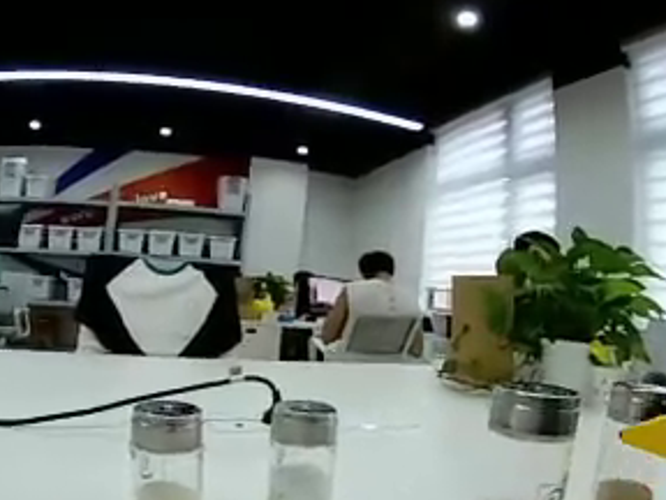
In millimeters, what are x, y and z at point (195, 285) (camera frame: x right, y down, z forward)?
(-397, 97, 1369)

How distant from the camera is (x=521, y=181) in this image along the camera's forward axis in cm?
332.9

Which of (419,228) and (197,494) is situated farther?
(419,228)

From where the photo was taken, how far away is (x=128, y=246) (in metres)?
4.649

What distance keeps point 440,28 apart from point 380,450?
3286 mm

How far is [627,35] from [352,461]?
304.4 centimetres

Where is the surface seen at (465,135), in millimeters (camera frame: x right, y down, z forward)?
(1135, -1015, 4027)

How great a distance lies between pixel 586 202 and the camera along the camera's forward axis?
269.4 centimetres

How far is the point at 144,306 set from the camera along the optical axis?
1.268m

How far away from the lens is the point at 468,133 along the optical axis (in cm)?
401.0

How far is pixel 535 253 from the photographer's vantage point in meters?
0.982

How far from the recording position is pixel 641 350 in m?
0.965

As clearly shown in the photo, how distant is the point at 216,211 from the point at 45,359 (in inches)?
166.03

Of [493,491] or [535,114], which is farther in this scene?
[535,114]

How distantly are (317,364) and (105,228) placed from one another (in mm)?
4168

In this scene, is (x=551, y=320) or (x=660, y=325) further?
(x=660, y=325)

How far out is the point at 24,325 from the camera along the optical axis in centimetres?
347.8

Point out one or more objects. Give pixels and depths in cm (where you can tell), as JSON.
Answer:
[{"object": "black cable", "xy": [68, 415]}, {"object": "potted plant", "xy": [574, 295], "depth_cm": 85.2}]
